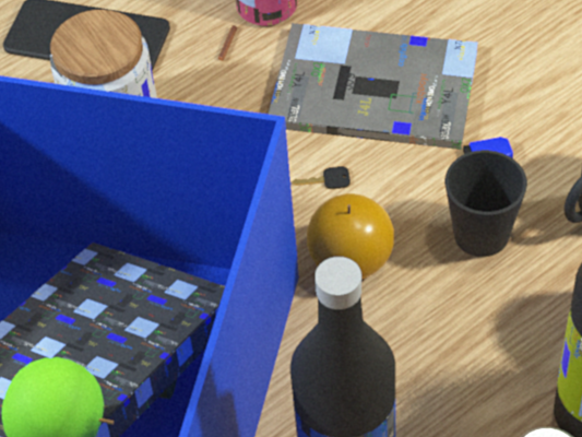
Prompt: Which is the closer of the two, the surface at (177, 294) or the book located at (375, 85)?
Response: surface at (177, 294)

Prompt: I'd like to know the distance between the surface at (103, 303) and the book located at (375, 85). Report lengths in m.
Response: 0.38

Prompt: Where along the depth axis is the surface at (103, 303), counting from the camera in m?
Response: 1.25

